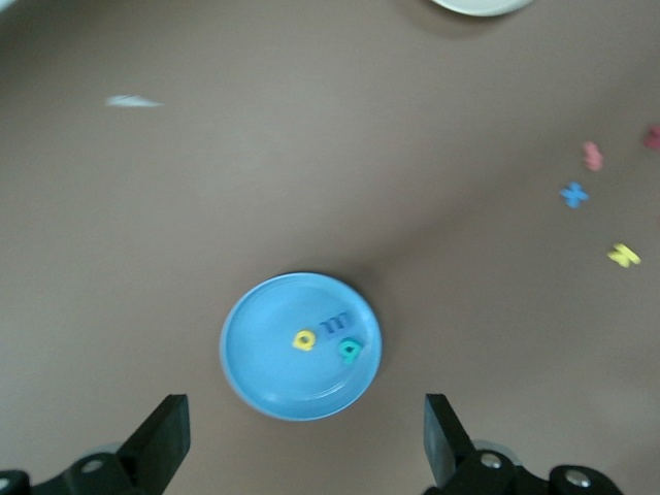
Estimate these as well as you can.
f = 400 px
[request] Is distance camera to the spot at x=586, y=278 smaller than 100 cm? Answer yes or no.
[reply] Yes.
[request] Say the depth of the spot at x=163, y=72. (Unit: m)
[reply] 0.454 m.
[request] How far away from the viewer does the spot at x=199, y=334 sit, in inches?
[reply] 20.0 in.
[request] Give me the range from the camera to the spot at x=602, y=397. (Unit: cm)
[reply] 55.7 cm.
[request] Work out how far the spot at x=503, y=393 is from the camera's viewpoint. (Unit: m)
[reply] 0.547 m.
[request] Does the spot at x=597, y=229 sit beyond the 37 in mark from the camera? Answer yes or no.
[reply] No.
